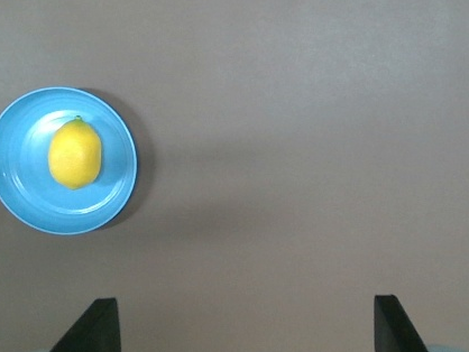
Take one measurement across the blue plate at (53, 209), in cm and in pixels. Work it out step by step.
Physical size ≈ 19.5 cm
Opposite edges: (61, 88), (61, 233)
Apparent size = 233 − 88 = 145 px
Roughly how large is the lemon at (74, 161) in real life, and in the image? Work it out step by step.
Physical size ≈ 8.8 cm
Opposite edges: (74, 119), (74, 188)
Apparent size = 188 − 119 = 69 px
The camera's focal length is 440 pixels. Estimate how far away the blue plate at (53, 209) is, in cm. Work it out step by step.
Distance from the camera = focal length × physical size ÷ apparent size = 440 × 19.5 ÷ 145 = 59.2 cm
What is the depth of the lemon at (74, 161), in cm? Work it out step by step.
Distance from the camera = focal length × physical size ÷ apparent size = 440 × 8.8 ÷ 69 = 56.1 cm
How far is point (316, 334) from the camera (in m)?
0.624
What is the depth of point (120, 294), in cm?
61.7
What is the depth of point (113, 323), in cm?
14.3
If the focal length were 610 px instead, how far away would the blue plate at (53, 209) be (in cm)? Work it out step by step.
Distance from the camera = focal length × physical size ÷ apparent size = 610 × 19.5 ÷ 145 = 82.0 cm
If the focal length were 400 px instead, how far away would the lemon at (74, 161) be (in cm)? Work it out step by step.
Distance from the camera = focal length × physical size ÷ apparent size = 400 × 8.8 ÷ 69 = 51.0 cm
